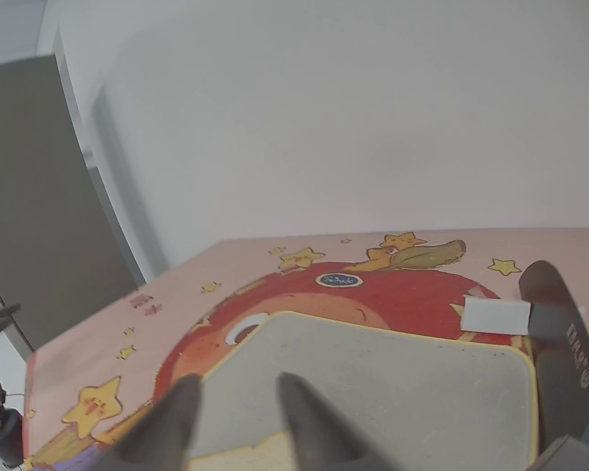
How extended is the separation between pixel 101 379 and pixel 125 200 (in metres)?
1.02

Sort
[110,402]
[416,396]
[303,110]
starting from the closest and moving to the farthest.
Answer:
[416,396]
[110,402]
[303,110]

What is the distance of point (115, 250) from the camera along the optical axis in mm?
704

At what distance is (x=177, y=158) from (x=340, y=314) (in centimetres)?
66.2

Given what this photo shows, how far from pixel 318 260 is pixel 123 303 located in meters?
0.41

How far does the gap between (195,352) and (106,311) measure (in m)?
0.33

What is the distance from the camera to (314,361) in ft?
0.63

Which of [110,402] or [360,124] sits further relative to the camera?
[360,124]

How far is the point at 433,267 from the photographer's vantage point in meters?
0.30

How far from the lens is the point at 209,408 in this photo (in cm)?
15.5

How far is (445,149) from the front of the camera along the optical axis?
348mm

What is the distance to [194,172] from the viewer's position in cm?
64.5

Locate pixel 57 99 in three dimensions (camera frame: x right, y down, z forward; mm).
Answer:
(-801, -527, 508)

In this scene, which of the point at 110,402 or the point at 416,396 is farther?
the point at 110,402

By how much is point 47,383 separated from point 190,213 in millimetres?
624

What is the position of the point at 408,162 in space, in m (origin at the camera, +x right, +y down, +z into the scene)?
(0.194, -0.123, 0.386)

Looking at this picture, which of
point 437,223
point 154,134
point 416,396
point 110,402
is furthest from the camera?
point 154,134

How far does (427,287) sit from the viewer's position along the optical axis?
0.26 m

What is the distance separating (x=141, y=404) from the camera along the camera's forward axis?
0.527ft

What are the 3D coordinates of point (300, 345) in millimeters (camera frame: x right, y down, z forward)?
(9, 105, 216)

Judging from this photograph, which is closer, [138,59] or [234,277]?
[234,277]

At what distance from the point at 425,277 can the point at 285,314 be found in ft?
0.58

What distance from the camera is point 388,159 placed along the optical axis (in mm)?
400
